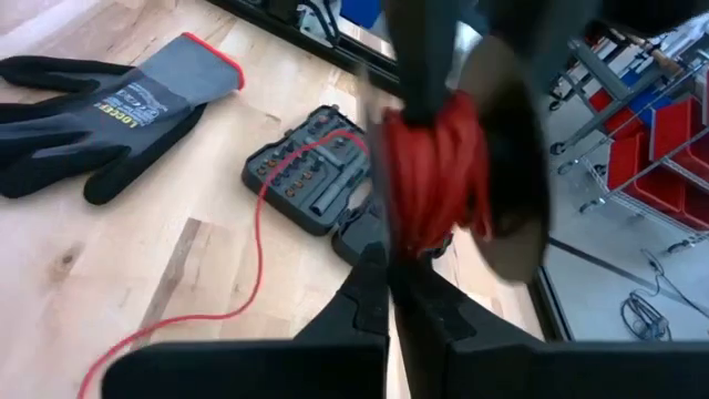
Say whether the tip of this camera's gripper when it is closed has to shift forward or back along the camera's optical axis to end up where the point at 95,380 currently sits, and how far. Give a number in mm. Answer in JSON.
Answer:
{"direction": "forward", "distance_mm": 71}

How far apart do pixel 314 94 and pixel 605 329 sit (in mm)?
2125

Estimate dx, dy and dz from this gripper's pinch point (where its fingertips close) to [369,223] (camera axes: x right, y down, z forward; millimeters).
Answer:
(2, 2, 232)

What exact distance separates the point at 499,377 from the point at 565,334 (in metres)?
0.39

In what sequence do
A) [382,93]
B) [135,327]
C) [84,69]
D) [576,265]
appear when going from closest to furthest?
[135,327]
[84,69]
[382,93]
[576,265]

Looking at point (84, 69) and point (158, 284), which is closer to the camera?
point (158, 284)

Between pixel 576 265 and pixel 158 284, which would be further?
pixel 576 265

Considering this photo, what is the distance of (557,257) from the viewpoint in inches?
81.99

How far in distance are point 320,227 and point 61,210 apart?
17.3 cm

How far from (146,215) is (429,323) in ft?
0.79

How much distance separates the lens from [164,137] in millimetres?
279

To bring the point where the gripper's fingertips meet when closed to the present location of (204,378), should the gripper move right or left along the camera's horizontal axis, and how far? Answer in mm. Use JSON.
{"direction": "left", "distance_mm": 26}

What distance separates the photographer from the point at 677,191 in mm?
2614

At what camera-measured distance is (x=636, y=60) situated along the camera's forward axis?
284.9 centimetres

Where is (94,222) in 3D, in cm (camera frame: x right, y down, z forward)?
(-16.6, 1.3, 22.6)

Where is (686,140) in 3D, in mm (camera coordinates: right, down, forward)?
(2079, -388, 2248)

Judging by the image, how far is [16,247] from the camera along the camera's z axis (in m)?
0.20

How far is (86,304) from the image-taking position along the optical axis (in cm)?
19.8

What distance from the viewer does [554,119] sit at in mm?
3509

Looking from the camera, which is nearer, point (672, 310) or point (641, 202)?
point (672, 310)

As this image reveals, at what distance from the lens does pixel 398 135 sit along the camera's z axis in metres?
0.09

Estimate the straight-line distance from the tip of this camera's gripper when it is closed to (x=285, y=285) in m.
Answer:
0.17

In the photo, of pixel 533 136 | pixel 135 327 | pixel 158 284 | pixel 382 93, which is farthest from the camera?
pixel 382 93

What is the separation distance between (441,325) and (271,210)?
0.25 m

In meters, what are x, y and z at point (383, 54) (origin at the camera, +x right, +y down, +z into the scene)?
(0.045, -0.243, 0.593)

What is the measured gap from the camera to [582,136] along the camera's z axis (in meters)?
3.00

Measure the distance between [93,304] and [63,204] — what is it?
0.232ft
